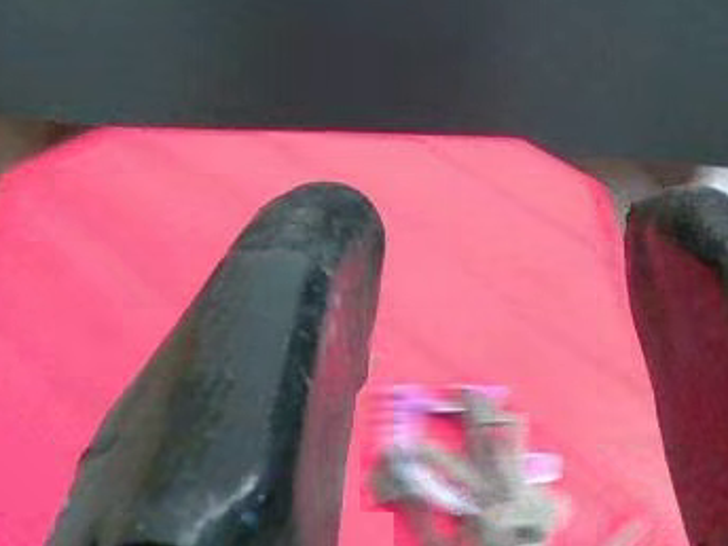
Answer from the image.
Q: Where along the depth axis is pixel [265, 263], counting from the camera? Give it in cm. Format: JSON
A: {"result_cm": 7.3}
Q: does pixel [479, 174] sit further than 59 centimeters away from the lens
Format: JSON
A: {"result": false}
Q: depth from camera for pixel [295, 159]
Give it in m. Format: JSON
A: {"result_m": 0.396}
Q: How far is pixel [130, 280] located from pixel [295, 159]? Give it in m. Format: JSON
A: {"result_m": 0.097}
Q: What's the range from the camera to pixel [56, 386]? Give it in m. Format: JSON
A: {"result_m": 0.304}
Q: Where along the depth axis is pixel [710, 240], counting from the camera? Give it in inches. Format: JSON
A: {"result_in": 2.9}
